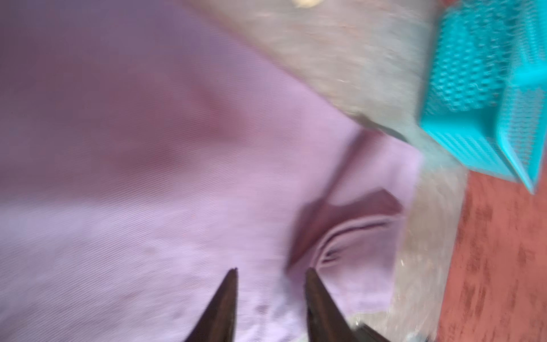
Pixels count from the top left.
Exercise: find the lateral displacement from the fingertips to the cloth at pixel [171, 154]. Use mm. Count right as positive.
-71
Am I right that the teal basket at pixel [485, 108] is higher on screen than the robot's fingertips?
yes
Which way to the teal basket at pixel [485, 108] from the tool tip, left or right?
right
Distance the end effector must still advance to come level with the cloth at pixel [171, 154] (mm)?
70
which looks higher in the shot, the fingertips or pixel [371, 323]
the fingertips
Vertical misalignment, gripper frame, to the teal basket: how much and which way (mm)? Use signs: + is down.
-44
